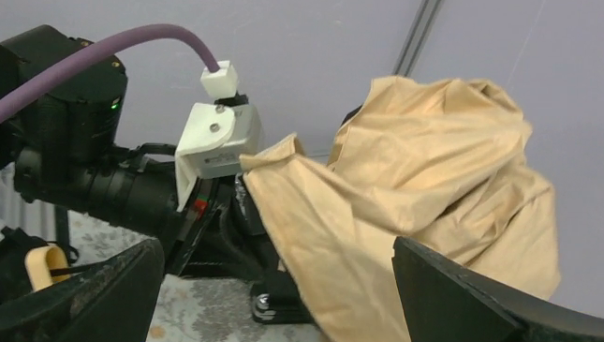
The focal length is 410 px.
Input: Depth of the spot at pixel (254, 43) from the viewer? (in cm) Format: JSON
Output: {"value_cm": 73.8}
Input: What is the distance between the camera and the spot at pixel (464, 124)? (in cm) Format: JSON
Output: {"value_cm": 26.7}
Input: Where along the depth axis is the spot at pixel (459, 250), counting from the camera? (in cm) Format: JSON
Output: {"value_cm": 23.8}
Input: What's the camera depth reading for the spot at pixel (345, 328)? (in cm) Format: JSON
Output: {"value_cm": 20.1}
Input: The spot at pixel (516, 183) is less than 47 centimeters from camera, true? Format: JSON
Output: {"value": true}
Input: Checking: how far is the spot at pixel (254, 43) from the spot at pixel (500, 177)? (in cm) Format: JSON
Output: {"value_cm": 57.4}
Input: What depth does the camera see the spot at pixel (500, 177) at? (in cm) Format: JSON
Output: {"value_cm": 25.7}
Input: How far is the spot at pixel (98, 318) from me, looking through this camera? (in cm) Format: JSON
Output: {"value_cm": 9.2}
